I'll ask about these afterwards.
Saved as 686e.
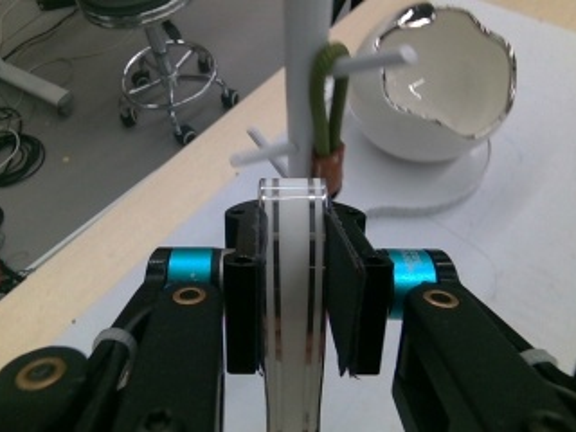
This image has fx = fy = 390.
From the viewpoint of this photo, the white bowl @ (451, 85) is 36.9 cm away.
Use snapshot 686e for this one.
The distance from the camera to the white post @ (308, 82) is 18.2 cm.
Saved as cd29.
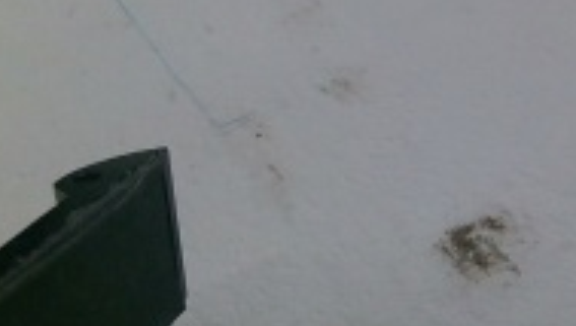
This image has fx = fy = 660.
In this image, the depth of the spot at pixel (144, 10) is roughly 25.2 cm.
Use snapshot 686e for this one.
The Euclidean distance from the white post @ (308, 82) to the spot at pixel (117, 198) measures 109.3 cm.
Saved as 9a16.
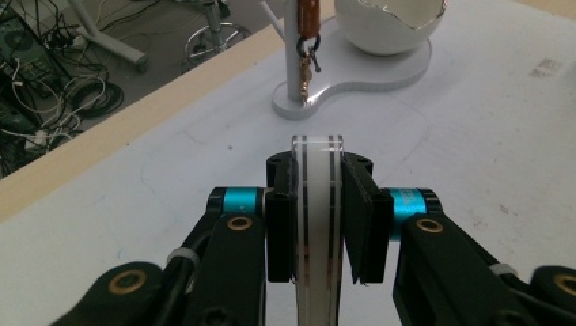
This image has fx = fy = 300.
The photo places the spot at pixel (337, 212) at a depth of 8.9 cm.
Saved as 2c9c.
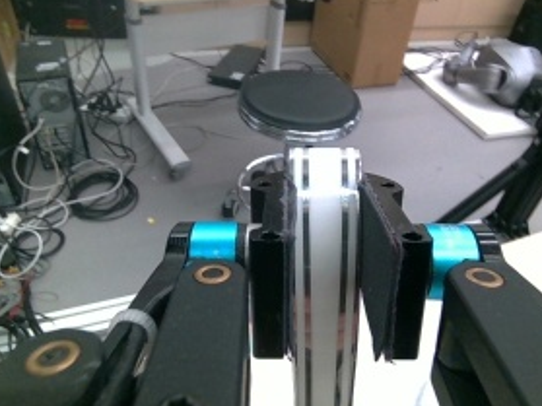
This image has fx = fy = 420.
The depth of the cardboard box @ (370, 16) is 189.3 cm.
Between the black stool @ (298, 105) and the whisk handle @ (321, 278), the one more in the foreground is the whisk handle.
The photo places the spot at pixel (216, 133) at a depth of 170.8 cm.
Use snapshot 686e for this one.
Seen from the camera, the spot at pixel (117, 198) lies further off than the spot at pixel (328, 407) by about 85.8 cm.
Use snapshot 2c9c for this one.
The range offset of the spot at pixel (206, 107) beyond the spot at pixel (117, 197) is 48.2 cm.
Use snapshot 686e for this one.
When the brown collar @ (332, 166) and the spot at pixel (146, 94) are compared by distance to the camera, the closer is the brown collar @ (332, 166).
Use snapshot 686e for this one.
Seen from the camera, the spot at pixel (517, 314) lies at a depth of 31.4 cm.
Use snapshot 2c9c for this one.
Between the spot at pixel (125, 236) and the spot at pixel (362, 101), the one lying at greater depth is the spot at pixel (362, 101).
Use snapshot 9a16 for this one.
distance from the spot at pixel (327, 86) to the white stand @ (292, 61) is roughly 8.0 cm
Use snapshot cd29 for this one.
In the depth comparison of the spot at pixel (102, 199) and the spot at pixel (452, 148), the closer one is the spot at pixel (102, 199).
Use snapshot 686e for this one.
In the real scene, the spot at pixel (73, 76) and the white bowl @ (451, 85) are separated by 150.1 cm, point to point.
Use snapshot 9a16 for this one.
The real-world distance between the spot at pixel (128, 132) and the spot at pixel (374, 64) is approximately 33.2 cm.
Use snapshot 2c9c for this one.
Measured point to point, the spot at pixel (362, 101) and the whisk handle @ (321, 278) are 204.0 cm apart.
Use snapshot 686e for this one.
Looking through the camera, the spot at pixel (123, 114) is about 124.9 cm away.
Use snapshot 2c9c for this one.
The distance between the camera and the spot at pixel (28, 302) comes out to 106.6 cm.
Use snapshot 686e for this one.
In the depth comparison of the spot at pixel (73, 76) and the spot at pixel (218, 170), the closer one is the spot at pixel (218, 170).
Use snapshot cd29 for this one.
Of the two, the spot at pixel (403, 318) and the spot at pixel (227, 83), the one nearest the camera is the spot at pixel (403, 318).
